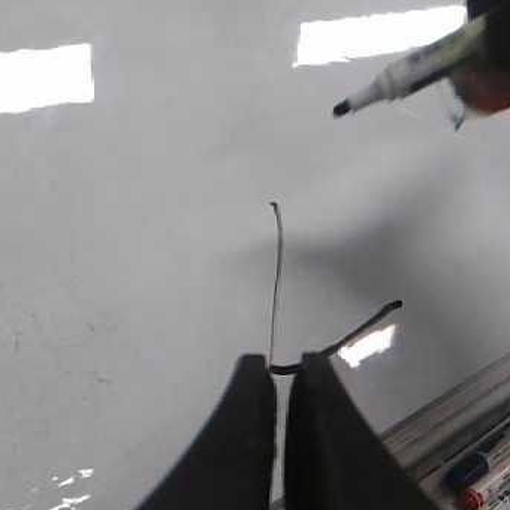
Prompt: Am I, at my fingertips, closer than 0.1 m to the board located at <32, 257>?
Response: No

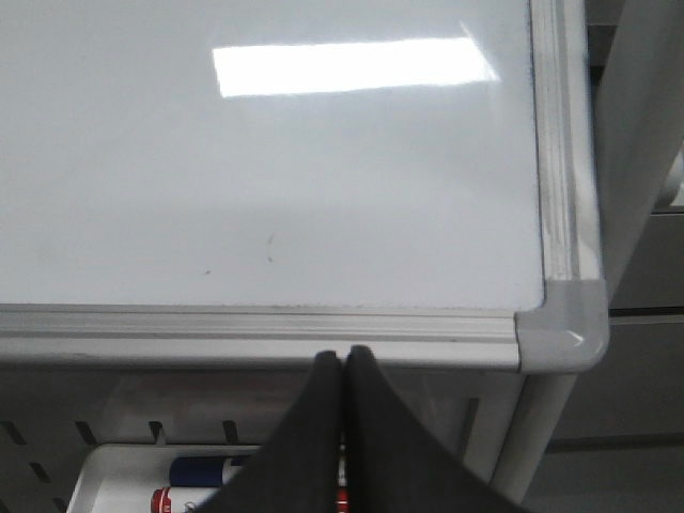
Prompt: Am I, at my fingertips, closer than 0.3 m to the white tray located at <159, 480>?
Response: Yes

